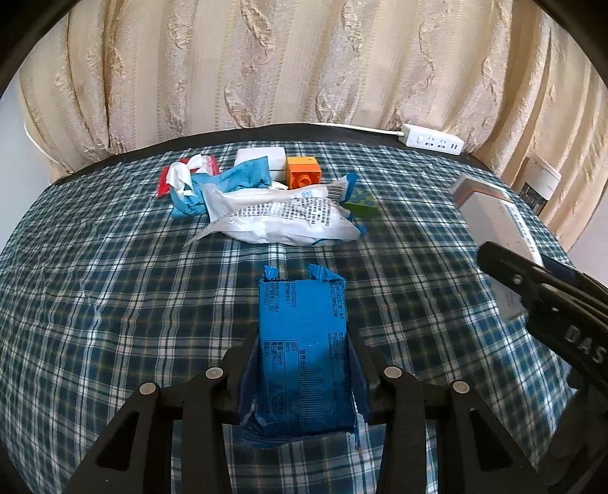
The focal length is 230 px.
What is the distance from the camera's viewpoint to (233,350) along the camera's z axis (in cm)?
8.7

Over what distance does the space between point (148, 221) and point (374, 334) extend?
24.1 centimetres

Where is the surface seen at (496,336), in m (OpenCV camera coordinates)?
(0.163, 0.059, 0.144)

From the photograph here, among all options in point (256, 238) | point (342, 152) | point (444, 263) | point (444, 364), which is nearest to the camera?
point (444, 364)

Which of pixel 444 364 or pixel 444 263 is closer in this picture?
pixel 444 364

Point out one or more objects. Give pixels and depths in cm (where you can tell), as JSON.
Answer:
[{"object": "orange brick", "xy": [302, 173], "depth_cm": 22.3}, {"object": "plaid tablecloth", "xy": [95, 304]}, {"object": "red packet", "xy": [163, 185]}, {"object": "blue wrapper", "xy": [236, 182], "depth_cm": 19.6}, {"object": "blue snack packet", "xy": [302, 342], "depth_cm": 10.2}, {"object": "white plastic bag", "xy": [281, 217], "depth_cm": 16.4}]

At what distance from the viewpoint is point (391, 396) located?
6.6 centimetres

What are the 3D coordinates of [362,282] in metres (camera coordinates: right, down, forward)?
(0.043, 0.012, 0.174)

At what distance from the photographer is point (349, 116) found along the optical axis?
390 mm

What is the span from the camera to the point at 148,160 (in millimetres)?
309

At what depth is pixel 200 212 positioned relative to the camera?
20.6 cm

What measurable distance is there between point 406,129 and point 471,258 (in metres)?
0.33

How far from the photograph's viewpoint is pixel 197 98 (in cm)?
30.8

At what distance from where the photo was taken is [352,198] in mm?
221

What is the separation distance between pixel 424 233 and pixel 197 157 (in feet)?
0.75

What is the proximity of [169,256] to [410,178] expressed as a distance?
32.1 cm

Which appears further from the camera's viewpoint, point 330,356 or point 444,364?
point 444,364

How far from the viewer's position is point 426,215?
0.24 meters
